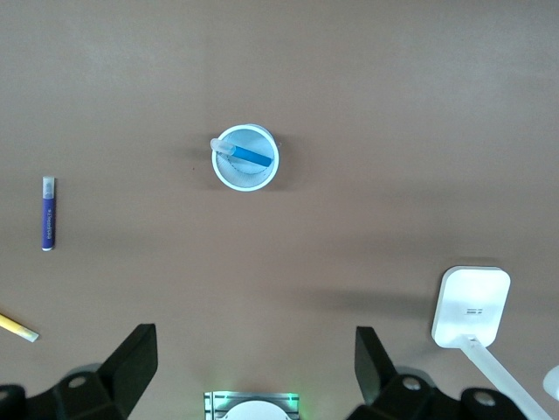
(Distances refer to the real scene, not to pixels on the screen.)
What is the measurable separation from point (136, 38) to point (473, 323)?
2.474 feet

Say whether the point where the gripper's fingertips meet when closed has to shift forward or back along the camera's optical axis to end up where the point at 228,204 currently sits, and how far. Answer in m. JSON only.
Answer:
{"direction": "forward", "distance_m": 0.412}

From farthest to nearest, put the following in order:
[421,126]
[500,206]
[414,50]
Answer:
[500,206] → [421,126] → [414,50]

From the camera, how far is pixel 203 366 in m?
0.672

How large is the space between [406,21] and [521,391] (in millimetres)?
576

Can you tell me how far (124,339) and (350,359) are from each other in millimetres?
445

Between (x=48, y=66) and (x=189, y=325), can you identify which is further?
(x=189, y=325)

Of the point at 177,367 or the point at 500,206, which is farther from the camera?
the point at 177,367

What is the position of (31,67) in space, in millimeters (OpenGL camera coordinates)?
(-381, 219, -511)

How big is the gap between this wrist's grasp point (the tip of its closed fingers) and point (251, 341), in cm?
53.0

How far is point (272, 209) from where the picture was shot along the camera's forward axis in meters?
0.579

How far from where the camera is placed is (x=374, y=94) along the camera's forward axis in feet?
1.727

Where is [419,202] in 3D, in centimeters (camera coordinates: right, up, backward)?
(23.7, 1.5, -57.8)

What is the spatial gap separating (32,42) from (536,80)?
0.771 meters

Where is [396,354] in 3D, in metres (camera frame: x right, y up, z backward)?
(0.229, -0.285, -0.668)

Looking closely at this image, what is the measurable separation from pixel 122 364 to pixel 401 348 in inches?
25.86

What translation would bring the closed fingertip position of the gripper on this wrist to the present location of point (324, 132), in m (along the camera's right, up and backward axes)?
(0.080, 0.186, -0.379)

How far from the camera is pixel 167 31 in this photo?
49.8 cm

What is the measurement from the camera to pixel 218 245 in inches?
23.51

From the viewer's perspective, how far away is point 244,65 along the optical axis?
1.682ft

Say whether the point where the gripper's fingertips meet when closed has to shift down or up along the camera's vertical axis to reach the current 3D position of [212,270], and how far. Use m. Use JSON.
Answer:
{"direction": "down", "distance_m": 0.048}

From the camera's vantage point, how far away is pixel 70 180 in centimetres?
56.1

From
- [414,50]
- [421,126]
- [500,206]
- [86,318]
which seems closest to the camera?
[414,50]

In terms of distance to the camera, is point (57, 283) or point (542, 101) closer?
point (542, 101)

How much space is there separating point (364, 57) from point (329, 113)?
9.6cm

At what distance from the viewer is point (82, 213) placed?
57.8cm

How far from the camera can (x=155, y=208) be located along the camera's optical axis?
1.892 feet
